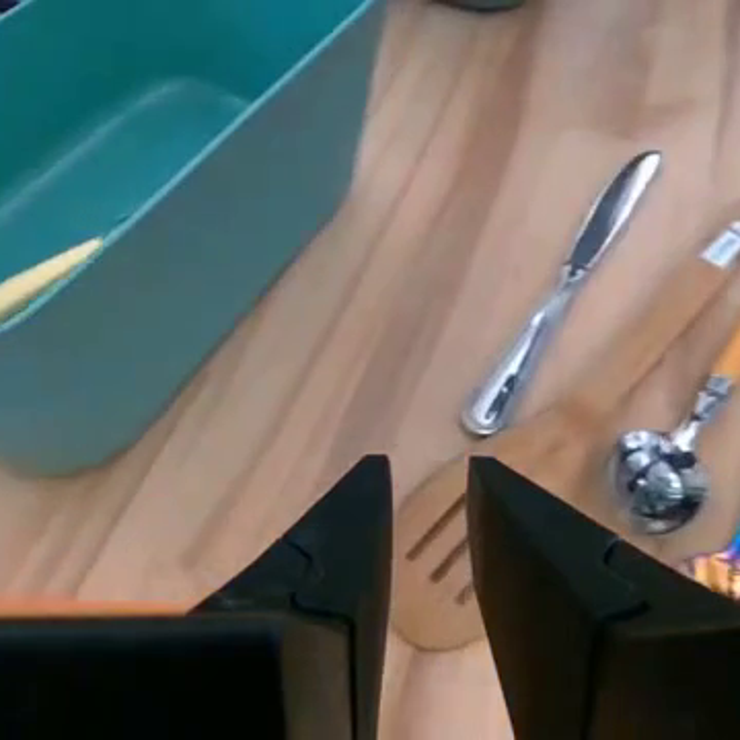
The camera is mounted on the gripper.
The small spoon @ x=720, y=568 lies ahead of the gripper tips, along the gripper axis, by 12 centimetres.
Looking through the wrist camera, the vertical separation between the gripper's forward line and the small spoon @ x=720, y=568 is 10 centimetres down.
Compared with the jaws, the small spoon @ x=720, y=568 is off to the right.
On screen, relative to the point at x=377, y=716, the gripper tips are higher.
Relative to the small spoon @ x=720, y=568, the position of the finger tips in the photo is higher.
